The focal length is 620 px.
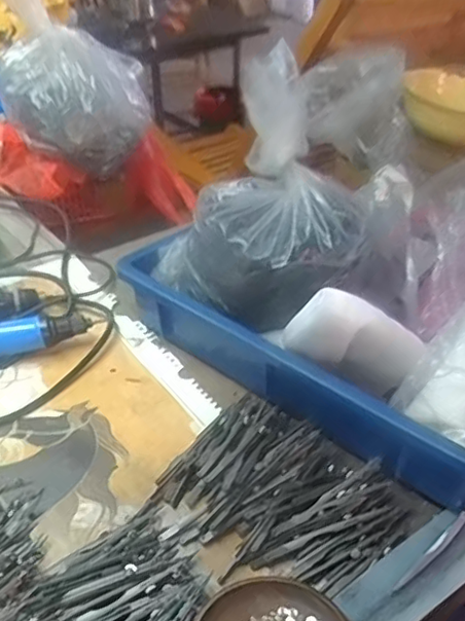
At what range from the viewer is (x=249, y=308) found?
0.58m

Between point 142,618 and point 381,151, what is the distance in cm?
67.5

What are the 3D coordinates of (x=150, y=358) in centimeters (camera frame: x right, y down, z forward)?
(-8.7, 5.3, 66.4)

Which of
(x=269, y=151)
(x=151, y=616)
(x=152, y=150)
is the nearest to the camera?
(x=151, y=616)

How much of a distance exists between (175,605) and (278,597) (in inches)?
2.91

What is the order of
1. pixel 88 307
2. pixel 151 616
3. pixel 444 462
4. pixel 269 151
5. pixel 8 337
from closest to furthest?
pixel 151 616 < pixel 444 462 < pixel 269 151 < pixel 8 337 < pixel 88 307

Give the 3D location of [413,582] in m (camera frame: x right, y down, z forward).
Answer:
(0.136, 0.202, 0.435)

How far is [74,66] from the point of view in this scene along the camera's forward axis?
3.205 ft

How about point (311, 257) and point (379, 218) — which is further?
point (379, 218)

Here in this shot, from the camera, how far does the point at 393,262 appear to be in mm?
618

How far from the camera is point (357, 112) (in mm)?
911

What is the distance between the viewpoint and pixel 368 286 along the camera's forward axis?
23.77 inches

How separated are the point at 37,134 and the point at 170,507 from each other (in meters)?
0.69

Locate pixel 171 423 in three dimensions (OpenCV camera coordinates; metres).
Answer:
(-0.058, 0.109, 0.584)

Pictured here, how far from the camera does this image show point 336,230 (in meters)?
0.56

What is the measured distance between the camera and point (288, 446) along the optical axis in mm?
518

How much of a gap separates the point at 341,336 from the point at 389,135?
0.43 metres

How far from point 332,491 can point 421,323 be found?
0.681 feet

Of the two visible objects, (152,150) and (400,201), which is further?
(152,150)

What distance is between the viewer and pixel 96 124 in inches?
39.01

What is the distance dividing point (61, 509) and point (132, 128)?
2.297 feet

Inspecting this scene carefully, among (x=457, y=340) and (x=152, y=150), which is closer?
(x=457, y=340)

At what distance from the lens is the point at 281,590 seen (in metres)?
0.42
